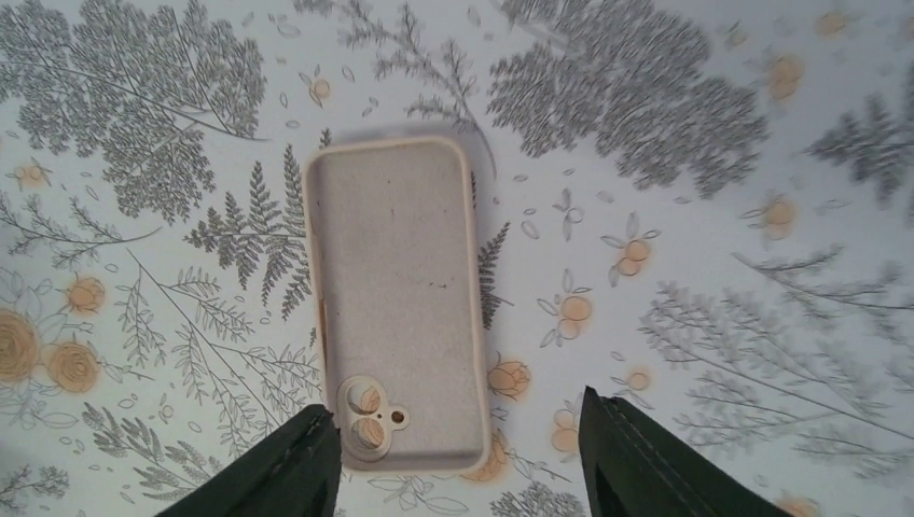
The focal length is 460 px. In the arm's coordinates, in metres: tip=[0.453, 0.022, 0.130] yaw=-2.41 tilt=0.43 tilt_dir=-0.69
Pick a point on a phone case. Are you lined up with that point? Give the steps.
Phone case: at (388, 191)
Spot straight below the gripper: (490, 330)
Error right in the image ≈ -0.046 m
Error up in the image ≈ 0.066 m
Image right, in the arm's axes = (cos(yaw), sin(yaw)) = (cos(-2.41), sin(-2.41)) = (-0.744, -0.668)
Image up, in the arm's axes = (-sin(yaw), cos(yaw)) = (0.668, -0.744)
Move = error right × image right + error up × image up = -0.046 × (-0.744, -0.668) + 0.066 × (0.668, -0.744) = (0.078, -0.018) m
Target = tip + move = (0.453, 0.022) + (0.078, -0.018) = (0.531, 0.004) m
Distance to move = √(0.078² + (-0.018)²) = 0.080 m
Lined up (within 0.02 m)? 0.080 ≥ 0.02, so no
